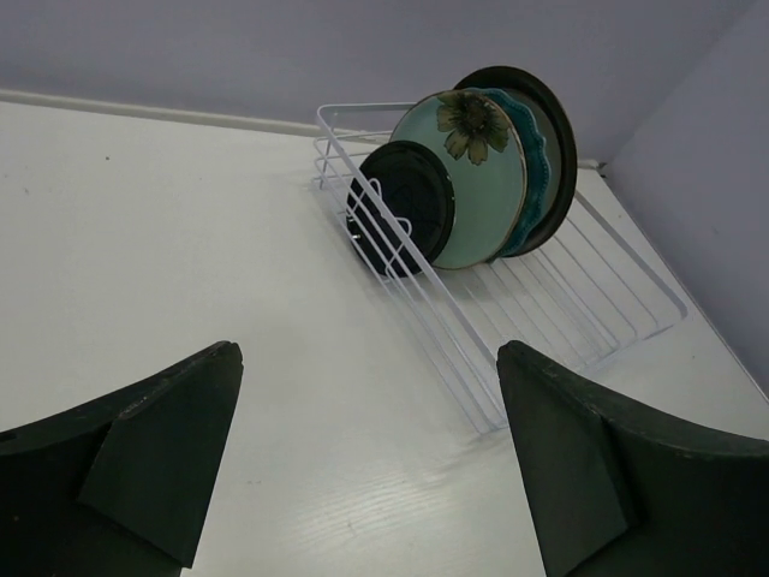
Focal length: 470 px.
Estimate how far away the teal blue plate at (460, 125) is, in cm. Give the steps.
Physical size ≈ 18.7 cm
Edge pixels: (439, 93), (494, 254)
Size in the image = √((494 - 439)² + (254 - 93)²) = 170 px
Distance = focal length × physical size / size in the image = 470 × 18.7 / 170 = 51.7 cm
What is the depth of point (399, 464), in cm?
43.1
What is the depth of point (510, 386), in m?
0.136
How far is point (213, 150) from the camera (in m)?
0.582
